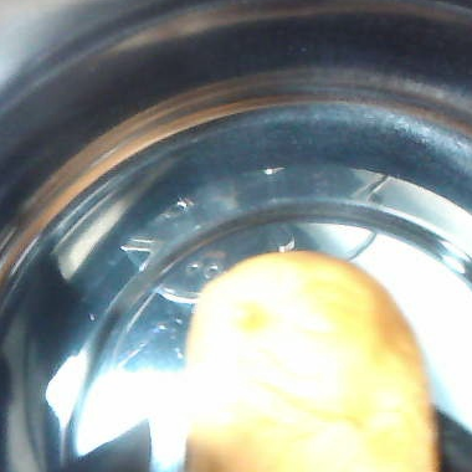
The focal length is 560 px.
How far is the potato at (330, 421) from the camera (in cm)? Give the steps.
True size: about 4.4 cm
Opposite edges: (188, 421), (434, 421)
Size in pixels = 434 - 188 = 246 px
Distance = focal length * true size / size in pixels = 560 * 4.4 / 246 = 10.0 cm
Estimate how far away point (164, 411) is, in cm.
15.3
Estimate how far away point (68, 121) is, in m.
0.115
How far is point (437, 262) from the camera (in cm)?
15.3
